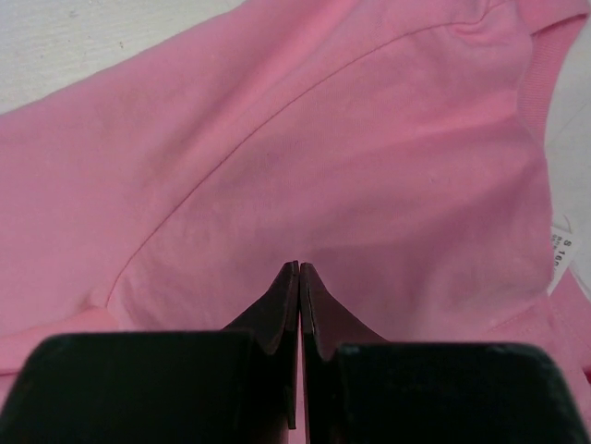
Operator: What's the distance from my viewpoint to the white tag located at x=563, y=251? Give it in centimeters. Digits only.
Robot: 16.5
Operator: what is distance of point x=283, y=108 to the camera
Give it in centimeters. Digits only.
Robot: 14.2
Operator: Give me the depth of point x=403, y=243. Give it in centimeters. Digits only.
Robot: 15.0
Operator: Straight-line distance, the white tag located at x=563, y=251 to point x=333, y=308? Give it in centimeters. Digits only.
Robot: 13.1
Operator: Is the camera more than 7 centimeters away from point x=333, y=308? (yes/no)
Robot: Yes.
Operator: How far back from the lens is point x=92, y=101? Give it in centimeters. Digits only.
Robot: 14.5
